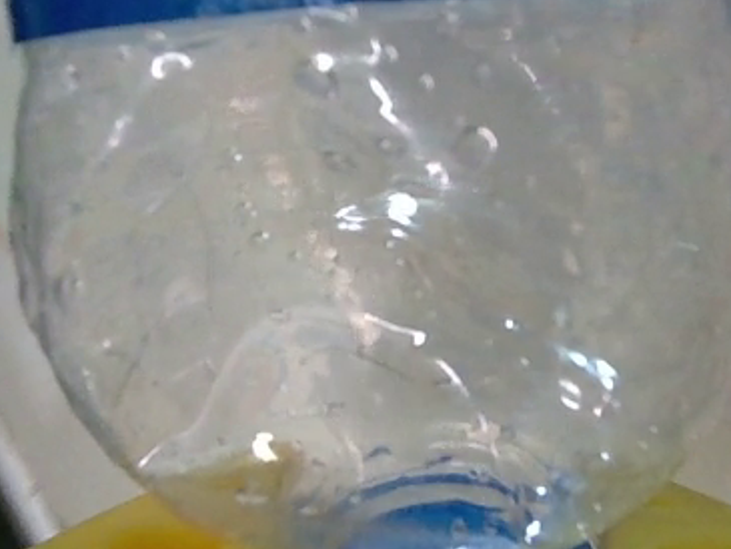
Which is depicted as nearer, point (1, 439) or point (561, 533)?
point (561, 533)

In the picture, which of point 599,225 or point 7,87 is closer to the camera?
point 599,225

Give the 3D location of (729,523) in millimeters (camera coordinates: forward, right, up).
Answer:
(73, 34, -24)

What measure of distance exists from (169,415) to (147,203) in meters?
0.017

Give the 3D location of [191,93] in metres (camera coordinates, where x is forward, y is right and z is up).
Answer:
(0.061, -0.013, 0.014)

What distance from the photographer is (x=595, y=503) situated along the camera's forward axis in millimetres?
63

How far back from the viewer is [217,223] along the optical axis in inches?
2.41

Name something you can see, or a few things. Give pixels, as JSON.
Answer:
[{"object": "clear blue-labelled bottle", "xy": [375, 195]}]

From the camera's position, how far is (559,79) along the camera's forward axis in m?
0.058

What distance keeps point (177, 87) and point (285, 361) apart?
0.074ft

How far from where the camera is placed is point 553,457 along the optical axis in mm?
61

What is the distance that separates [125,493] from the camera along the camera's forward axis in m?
0.140

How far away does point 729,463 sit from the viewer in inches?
4.32

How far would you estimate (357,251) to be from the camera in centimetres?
5.9

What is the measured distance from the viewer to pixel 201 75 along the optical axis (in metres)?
0.061

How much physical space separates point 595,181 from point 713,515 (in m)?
0.038
